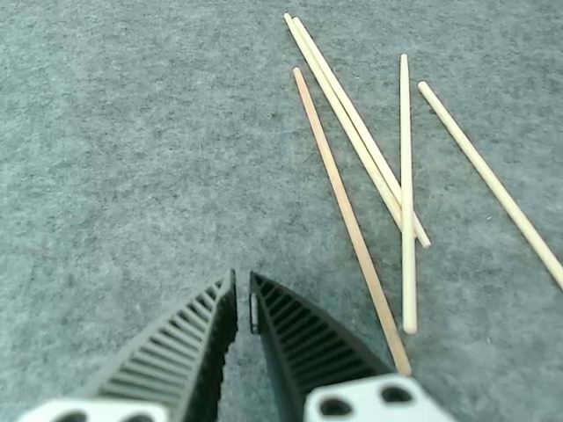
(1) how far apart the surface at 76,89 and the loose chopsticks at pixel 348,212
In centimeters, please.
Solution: Measured point to point, the surface at 76,89 and the loose chopsticks at pixel 348,212 are 18.6 centimeters apart.
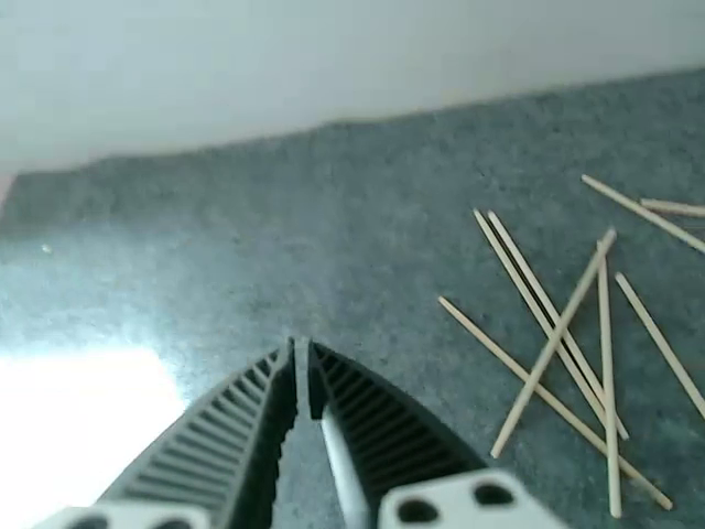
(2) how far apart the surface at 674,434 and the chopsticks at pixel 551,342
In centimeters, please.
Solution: Measured point to point, the surface at 674,434 and the chopsticks at pixel 551,342 are 8.6 centimeters apart.
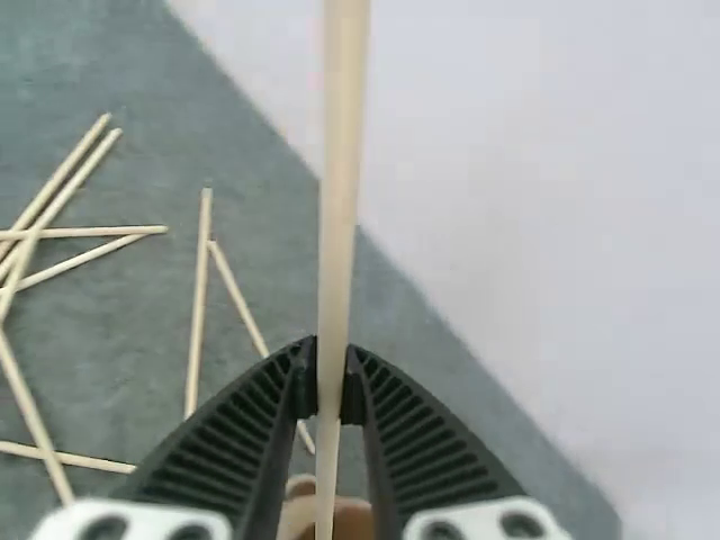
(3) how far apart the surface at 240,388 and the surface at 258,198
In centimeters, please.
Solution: Measured point to point, the surface at 240,388 and the surface at 258,198 are 36.8 centimeters apart.
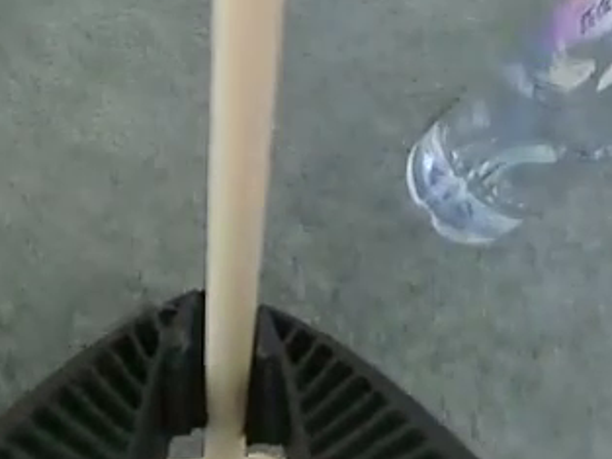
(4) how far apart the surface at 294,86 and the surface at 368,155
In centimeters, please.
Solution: Measured point to point, the surface at 294,86 and the surface at 368,155 are 5.3 centimeters apart.
